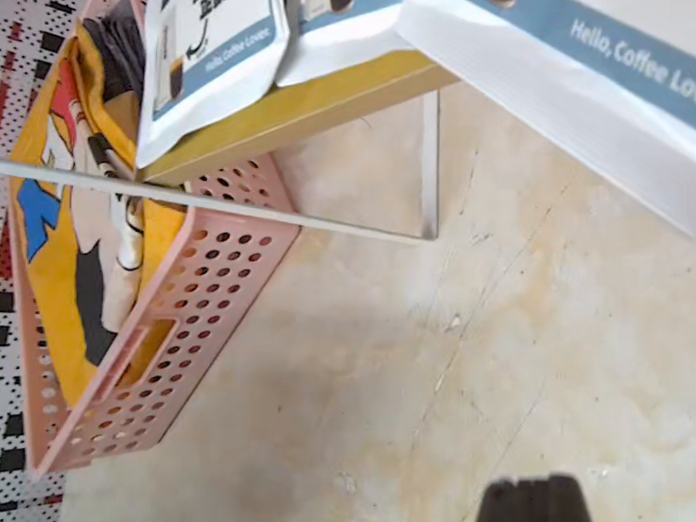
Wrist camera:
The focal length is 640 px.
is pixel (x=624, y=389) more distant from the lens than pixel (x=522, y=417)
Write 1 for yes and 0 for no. 0
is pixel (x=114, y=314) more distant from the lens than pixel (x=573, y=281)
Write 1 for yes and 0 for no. 1
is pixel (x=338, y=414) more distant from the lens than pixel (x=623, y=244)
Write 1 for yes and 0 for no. 1
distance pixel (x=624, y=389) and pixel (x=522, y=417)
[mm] About 59mm.
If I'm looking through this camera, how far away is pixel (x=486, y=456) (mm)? About 331mm.
